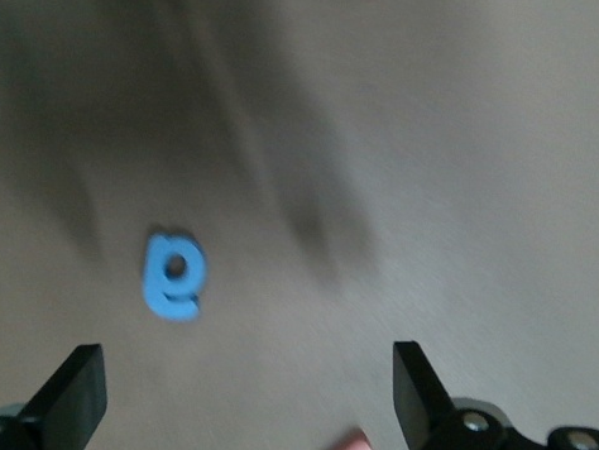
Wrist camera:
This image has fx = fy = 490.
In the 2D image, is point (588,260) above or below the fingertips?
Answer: Above
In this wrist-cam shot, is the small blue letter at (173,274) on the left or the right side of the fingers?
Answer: Left
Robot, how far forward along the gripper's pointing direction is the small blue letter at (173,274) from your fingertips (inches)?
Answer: 1.7 inches
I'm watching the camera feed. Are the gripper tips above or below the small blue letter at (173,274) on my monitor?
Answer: Below
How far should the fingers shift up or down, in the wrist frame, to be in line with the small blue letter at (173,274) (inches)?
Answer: Up: 0.4 inches
